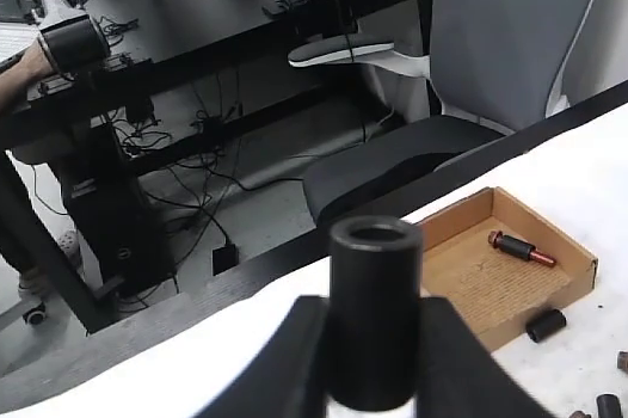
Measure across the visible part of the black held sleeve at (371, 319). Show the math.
Physical span ≈ 3.8 cm
Endpoints: (369, 411), (375, 215)
Apparent span = √((375 − 369)² + (411 − 215)²) = 196 px
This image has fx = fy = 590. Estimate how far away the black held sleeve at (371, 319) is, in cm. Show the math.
Distance from the camera = focal length × physical span / apparent span = 590 × 3.8 / 196 = 11.4 cm
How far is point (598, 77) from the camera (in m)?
1.165
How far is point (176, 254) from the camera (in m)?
1.834
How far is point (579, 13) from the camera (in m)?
0.957
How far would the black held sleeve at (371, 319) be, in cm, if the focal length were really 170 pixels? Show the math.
Distance from the camera = focal length × physical span / apparent span = 170 × 3.8 / 196 = 3.3 cm
